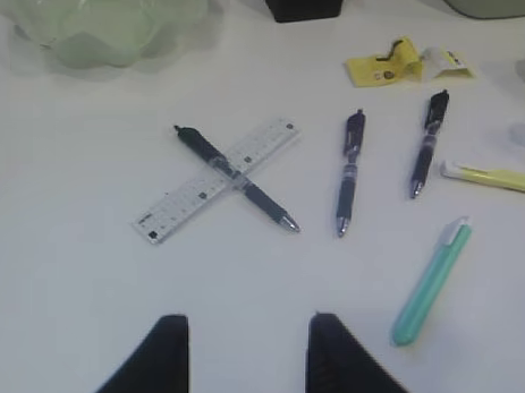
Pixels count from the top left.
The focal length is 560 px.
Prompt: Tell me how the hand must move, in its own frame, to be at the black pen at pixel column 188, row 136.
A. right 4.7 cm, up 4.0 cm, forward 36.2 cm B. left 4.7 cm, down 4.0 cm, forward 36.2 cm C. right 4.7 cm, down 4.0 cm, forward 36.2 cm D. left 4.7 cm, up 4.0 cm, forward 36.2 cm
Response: B

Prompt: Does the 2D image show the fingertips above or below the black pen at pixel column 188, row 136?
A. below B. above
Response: A

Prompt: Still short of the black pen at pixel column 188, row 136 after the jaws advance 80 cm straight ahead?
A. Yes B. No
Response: B

